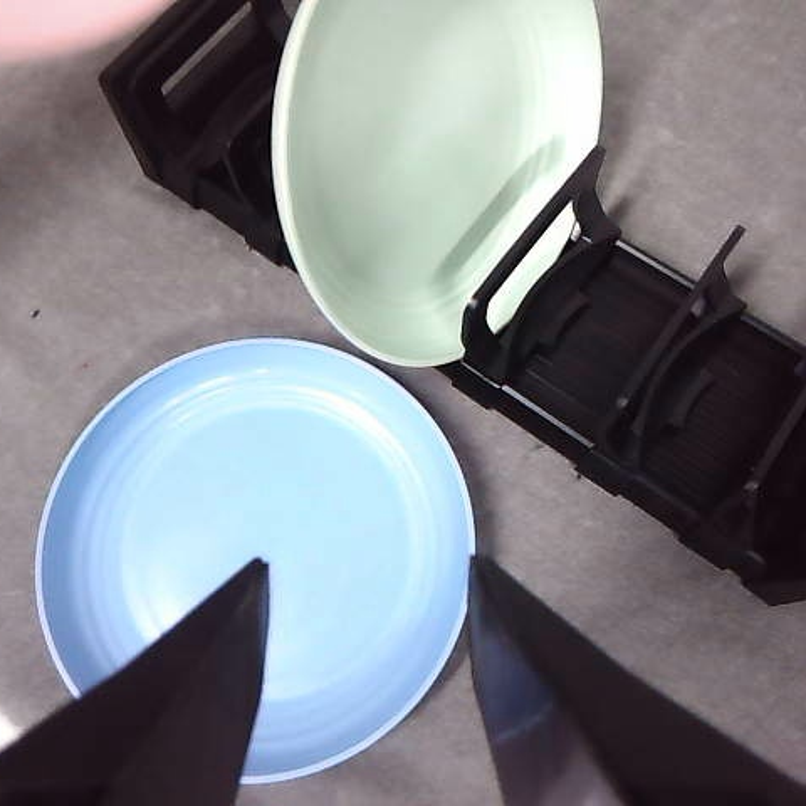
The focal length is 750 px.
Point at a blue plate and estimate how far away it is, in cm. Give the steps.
Location: (259, 544)
Edge pixels: (69, 450), (452, 648)
Size in pixels = sqrt((452 - 69)^2 + (648 - 450)^2) = 431 px
Real size: about 19.9 cm
Distance from the camera = focal length * real size / size in pixels = 750 * 19.9 / 431 = 34.6 cm
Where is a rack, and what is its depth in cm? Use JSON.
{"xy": [687, 422], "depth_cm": 37.4}
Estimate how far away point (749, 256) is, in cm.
41.2
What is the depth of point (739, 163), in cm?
43.1
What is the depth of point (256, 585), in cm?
11.0
